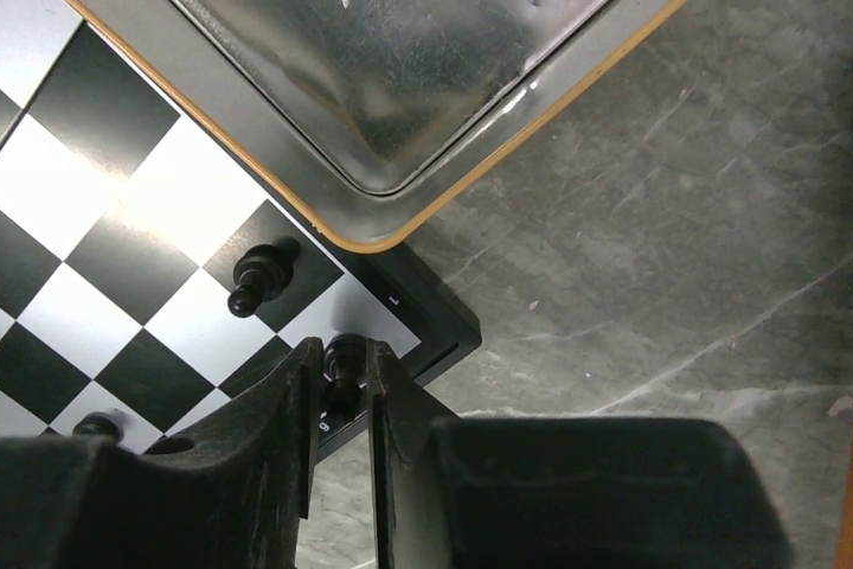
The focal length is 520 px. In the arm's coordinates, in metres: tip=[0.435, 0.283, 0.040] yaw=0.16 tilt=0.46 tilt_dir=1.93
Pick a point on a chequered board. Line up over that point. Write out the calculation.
Chequered board: at (61, 216)
Going straight down, the gripper lands at: (350, 326)
Gap right in the picture ≈ -0.087 m
Gap up in the picture ≈ 0.033 m
Picture right, in the arm's axes = (cos(yaw), sin(yaw)) = (cos(0.16), sin(0.16)) = (0.987, 0.159)
Picture up, in the arm's axes = (-sin(yaw), cos(yaw)) = (-0.159, 0.987)
Move = gap right × picture right + gap up × picture up = -0.087 × (0.987, 0.159) + 0.033 × (-0.159, 0.987) = (-0.091, 0.019) m
Goal = tip + move = (0.435, 0.283) + (-0.091, 0.019) = (0.344, 0.302) m
Distance to move = √((-0.091)² + 0.019²) = 0.093 m
Lined up already (within 0.02 m)? 0.093 ≥ 0.02, so no
